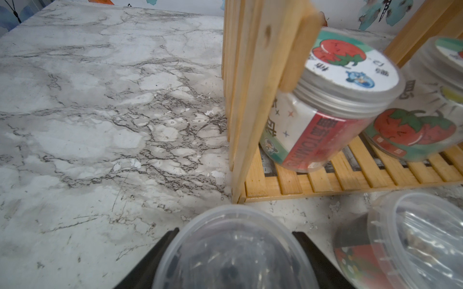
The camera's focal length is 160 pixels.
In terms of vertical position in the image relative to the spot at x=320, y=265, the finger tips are further up.
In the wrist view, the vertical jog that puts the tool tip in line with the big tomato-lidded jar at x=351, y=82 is 7.7 centimeters up.
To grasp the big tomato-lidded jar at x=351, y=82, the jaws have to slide right.
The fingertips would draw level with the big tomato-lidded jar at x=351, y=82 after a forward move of 3.7 centimeters.
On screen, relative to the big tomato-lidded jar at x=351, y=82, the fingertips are lower.
